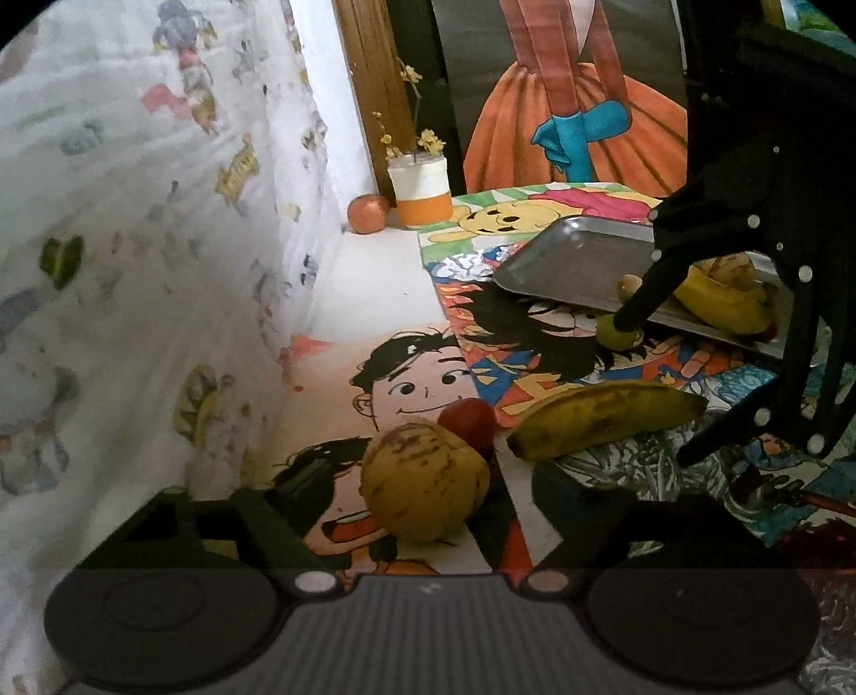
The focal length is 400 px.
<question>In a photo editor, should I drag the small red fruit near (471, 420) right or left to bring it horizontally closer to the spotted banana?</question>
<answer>right</answer>
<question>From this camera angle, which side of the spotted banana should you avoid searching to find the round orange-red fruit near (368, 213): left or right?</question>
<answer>right</answer>
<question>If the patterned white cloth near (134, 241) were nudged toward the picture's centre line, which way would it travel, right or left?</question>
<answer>right</answer>
